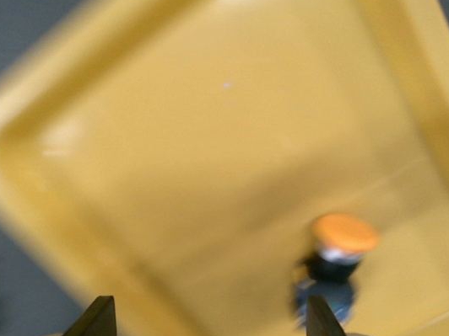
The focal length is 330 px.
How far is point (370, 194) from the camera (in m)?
0.223
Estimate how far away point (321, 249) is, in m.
0.214
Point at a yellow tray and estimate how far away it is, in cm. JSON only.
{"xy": [160, 151], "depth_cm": 21.4}
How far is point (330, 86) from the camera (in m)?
0.200
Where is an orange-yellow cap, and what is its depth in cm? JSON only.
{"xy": [343, 231], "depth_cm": 20.5}
